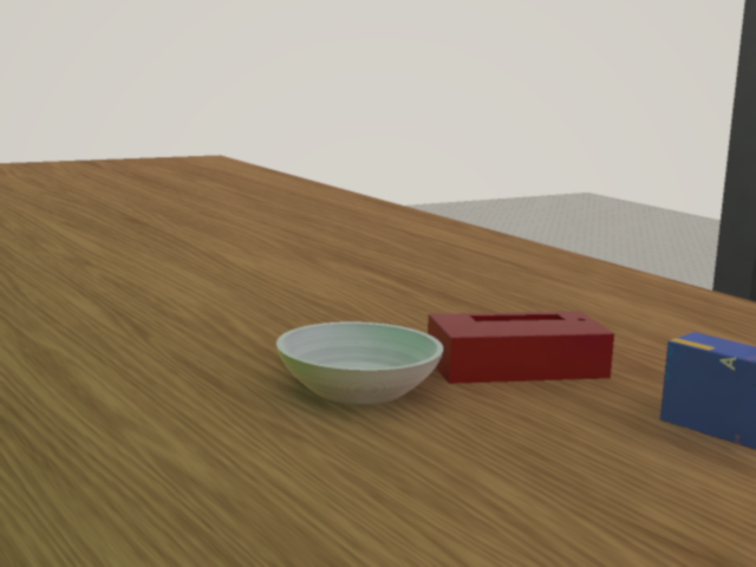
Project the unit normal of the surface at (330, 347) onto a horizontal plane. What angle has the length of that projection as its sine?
about 51°
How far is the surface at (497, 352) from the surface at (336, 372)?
about 13 centimetres
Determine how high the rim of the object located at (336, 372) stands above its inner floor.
about 2 centimetres
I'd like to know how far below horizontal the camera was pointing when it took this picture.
about 13°
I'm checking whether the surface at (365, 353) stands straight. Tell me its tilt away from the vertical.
about 43°
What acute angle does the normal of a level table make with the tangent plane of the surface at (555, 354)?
about 0°
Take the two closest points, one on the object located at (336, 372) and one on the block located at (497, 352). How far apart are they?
about 1 centimetre
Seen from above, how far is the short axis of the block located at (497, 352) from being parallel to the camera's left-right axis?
about 77°
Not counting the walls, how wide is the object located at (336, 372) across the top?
about 10 centimetres
